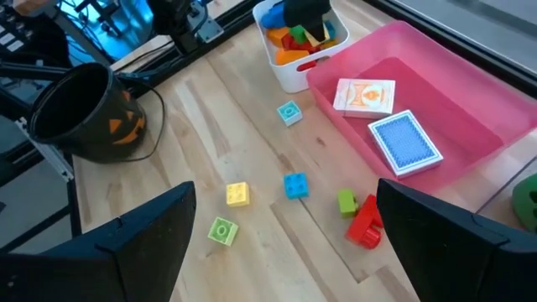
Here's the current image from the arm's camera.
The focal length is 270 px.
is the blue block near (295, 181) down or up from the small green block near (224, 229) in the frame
Up
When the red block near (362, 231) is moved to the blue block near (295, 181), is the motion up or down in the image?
Up
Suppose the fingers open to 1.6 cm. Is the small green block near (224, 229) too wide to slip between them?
Yes
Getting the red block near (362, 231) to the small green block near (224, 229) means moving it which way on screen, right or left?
Left
